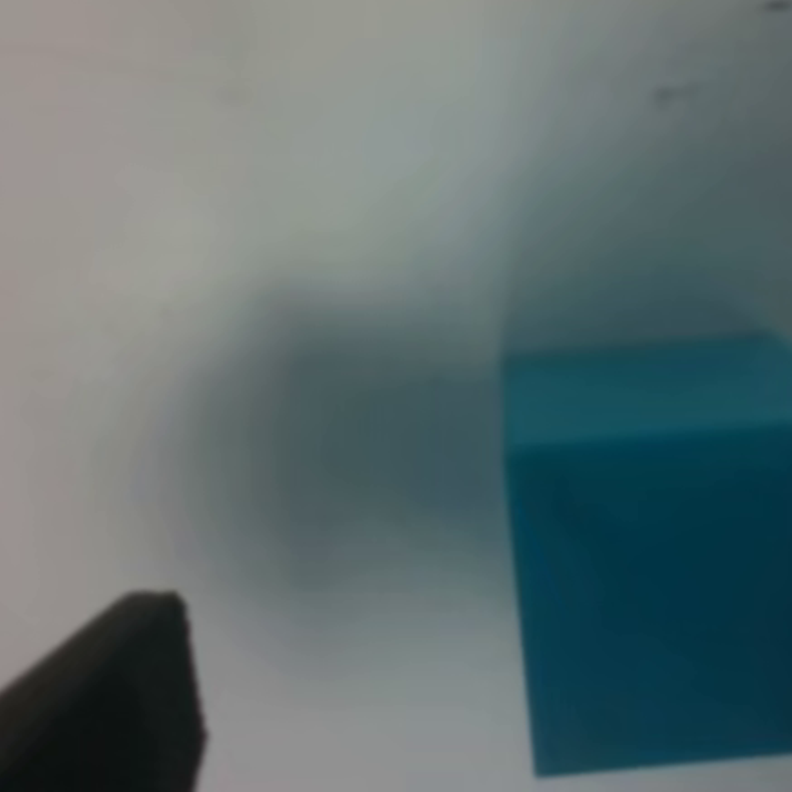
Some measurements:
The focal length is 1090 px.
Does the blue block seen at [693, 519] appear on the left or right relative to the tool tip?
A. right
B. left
A.
